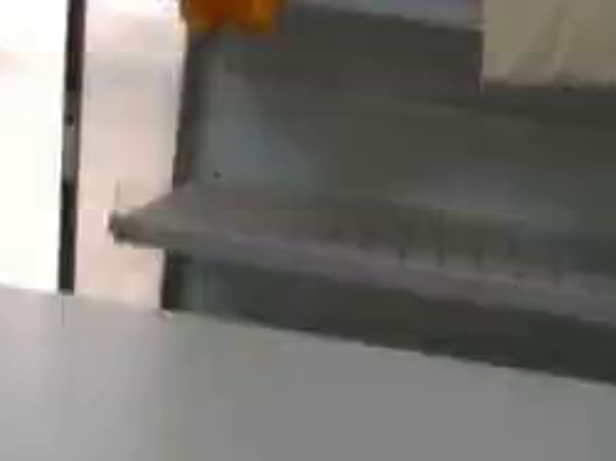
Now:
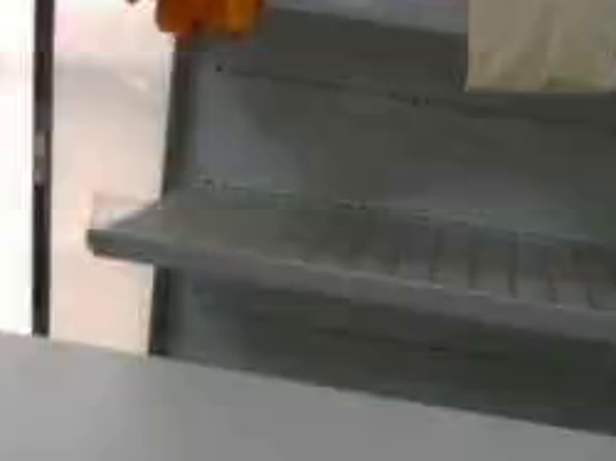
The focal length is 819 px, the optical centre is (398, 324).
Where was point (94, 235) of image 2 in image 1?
[115, 220]
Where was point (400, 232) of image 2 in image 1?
[408, 224]
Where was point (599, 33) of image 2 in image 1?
[608, 29]
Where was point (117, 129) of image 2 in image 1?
[123, 124]
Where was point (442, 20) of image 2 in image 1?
[457, 17]
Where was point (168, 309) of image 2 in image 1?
[177, 300]
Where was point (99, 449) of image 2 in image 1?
[187, 394]
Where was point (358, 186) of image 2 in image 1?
[365, 179]
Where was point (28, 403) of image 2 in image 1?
[111, 355]
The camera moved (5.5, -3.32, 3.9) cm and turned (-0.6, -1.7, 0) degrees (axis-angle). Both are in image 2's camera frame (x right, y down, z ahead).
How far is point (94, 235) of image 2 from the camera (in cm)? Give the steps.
Match in image 1: (115, 220)
Lens distortion: small
Without the rotation = (115, 220) rotated by (0.6, 1.7, 0) degrees = (142, 212)
Parallax in x = 142 - 94 = 48 px
Pixels from centre = 142 - 398 = -256 px
Depth = (focal length * move right - pixels from centre * move ahead) / parallax = (819 * 5.5 - (-256) * 3.9) / 48 = (4504.5 - (-998.4)) / 48 = 5502.9 / 48 = 114.6 cm
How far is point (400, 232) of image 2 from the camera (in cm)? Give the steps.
Match in image 1: (408, 224)
Lens distortion: small
Without the rotation = (408, 224) rotated by (0.6, 1.7, 0) degrees = (432, 215)
Parallax in x = 432 - 400 = 32 px
Pixels from centre = 432 - 398 = 34 px
Depth = (focal length * move right - pixels from centre * move ahead) / parallax = (819 * 5.5 - 34 * 3.9) / 32 = (4504.5 - 132.6) / 32 = 4371.9 / 32 = 136.6 cm
